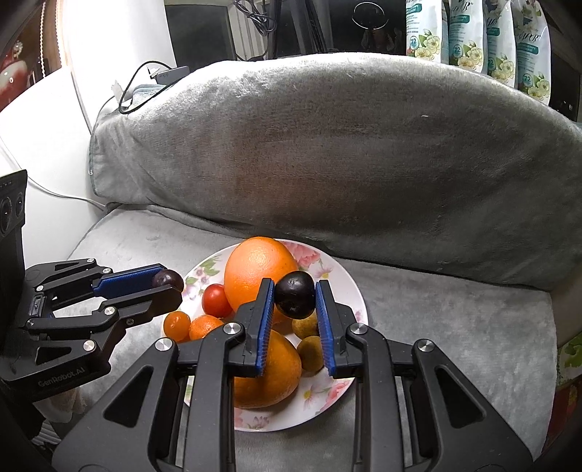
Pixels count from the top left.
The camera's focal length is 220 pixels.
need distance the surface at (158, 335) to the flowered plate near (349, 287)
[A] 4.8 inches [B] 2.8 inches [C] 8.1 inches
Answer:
C
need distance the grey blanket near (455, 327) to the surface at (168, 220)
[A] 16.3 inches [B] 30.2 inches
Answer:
A
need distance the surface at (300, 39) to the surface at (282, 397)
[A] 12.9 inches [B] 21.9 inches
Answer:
A
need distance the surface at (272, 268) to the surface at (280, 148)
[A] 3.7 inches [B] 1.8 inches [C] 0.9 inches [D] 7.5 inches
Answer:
A
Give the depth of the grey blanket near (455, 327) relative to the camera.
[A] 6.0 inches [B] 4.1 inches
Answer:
A
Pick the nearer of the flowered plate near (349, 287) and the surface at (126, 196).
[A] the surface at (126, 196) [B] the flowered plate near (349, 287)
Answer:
B
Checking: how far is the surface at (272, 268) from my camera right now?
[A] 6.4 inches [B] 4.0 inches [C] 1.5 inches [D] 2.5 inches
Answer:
A
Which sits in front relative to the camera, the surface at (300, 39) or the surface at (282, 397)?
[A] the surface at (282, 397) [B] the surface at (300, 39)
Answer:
A
